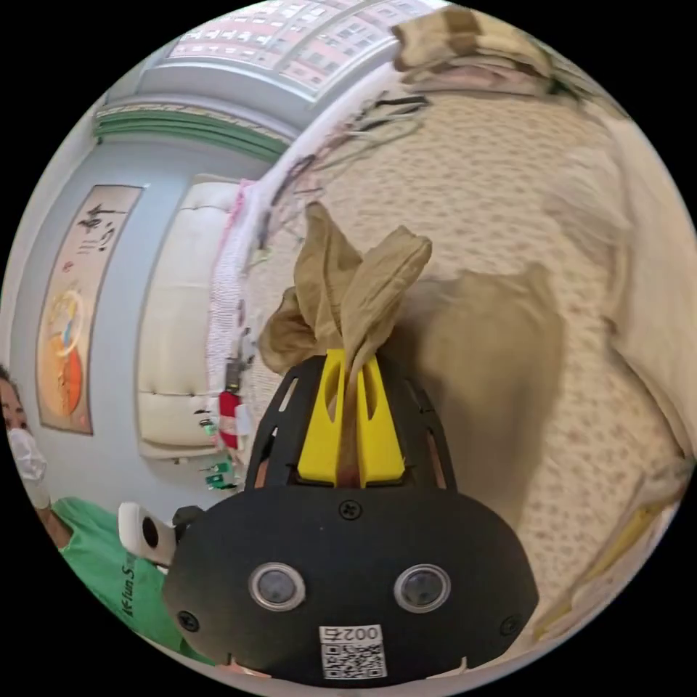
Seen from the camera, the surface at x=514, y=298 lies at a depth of 6.7 in.
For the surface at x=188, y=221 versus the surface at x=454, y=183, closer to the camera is the surface at x=454, y=183.
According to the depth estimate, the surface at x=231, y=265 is 43.5 in from the camera.
